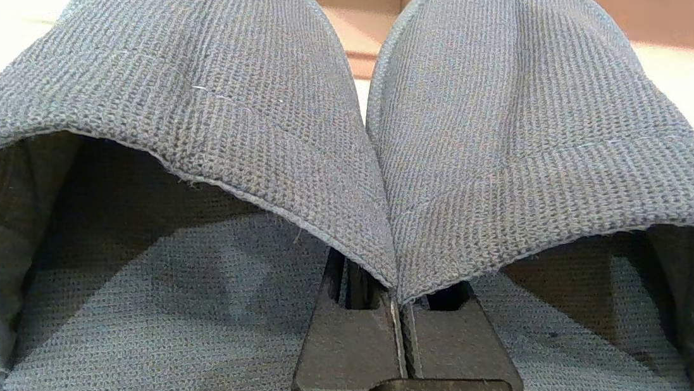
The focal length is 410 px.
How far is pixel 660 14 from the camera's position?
2.492ft

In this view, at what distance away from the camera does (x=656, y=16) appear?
0.758m

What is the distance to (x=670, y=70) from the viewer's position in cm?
74.5

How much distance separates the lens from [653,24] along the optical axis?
0.756m

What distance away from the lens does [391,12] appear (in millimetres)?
623
